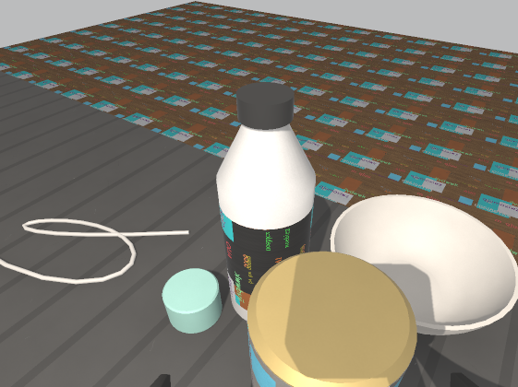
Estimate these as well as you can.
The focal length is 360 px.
In gripper coordinates, the offset from the fingertips to the bottle located at column 263, row 190 is 1.8 cm to the left, 5.8 cm up and 8.7 cm forward.
The forward distance from the fingertips along the gripper's axis to the can located at column 327, row 344 is 3.1 cm.
Laterally, the cylinder located at column 192, row 300 lies away from the gripper tips by 7.1 cm to the left.
The surface at column 12, row 181 lies ahead of the gripper tips, along the gripper axis, by 30.4 cm.
Along where the gripper points, the separation between its tips and the cylinder located at column 192, row 300 is 14.1 cm.
